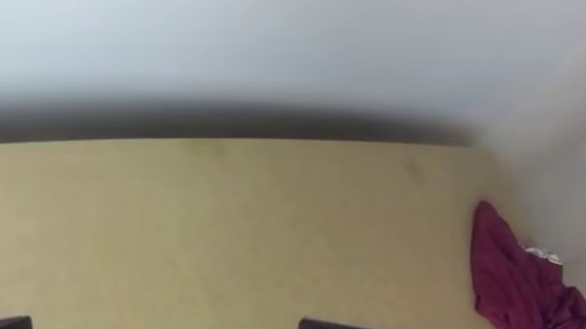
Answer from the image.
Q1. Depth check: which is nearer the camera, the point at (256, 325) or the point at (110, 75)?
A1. The point at (256, 325).

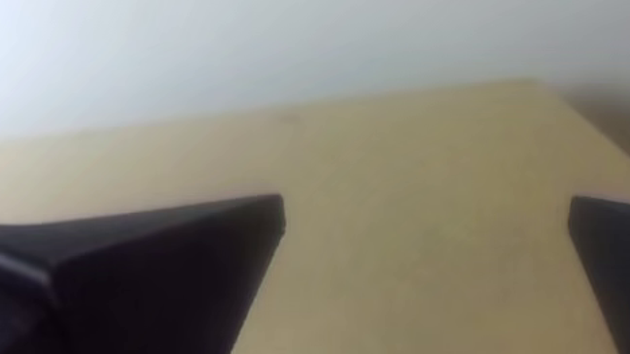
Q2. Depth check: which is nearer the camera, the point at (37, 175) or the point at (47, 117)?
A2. The point at (37, 175).

